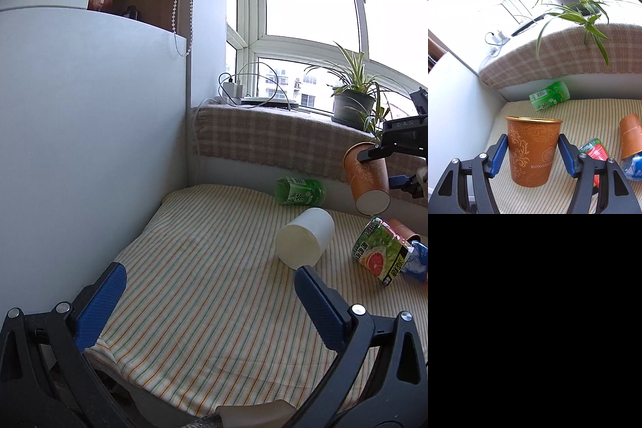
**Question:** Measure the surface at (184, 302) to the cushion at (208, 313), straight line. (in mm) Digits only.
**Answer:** 32

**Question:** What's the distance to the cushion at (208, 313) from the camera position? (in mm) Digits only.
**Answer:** 216

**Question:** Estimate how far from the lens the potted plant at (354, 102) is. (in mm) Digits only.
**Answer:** 407

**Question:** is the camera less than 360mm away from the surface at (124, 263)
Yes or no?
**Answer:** yes

